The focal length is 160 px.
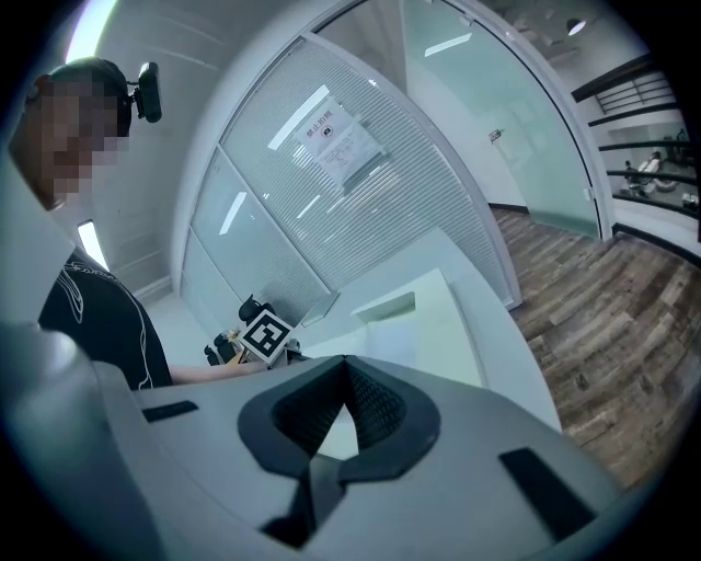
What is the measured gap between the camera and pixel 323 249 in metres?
1.123

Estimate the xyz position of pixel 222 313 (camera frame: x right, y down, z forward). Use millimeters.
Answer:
(-1829, 561, 2050)

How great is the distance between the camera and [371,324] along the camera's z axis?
43.0 cm

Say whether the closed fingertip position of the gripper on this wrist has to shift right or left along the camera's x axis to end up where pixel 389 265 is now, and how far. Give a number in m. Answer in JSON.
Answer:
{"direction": "right", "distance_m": 0.214}

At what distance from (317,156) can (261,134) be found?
53.7 centimetres

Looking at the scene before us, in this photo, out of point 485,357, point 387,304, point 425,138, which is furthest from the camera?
point 425,138

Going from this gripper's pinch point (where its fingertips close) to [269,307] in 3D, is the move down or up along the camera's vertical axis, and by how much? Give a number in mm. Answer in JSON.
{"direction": "down", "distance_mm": 223}

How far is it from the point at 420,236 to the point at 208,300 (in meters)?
2.875

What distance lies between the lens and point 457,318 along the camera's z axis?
0.182m

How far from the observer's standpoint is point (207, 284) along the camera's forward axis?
1.896 meters

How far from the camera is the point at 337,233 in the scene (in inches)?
41.11

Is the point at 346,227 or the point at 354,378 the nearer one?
the point at 354,378

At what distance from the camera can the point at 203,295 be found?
6.847 feet

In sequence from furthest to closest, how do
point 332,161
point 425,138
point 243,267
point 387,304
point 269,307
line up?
point 243,267 → point 269,307 → point 332,161 → point 425,138 → point 387,304

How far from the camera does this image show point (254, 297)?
160.3cm

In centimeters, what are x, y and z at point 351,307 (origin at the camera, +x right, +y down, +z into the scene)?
(1.2, 13.3, 68.7)

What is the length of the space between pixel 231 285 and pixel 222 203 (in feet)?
2.977

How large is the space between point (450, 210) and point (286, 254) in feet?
3.787

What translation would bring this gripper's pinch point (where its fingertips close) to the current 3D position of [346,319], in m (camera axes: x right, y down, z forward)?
(0.001, 0.111, 0.499)

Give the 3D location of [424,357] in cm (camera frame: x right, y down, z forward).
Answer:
(8.7, 9.4, 16.8)

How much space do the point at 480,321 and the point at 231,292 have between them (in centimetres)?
219.8

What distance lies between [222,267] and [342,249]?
147.6cm

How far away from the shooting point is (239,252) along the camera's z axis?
1418 mm

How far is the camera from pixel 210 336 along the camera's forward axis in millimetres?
2750

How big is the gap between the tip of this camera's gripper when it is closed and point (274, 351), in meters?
0.156

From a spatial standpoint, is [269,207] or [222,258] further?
[222,258]
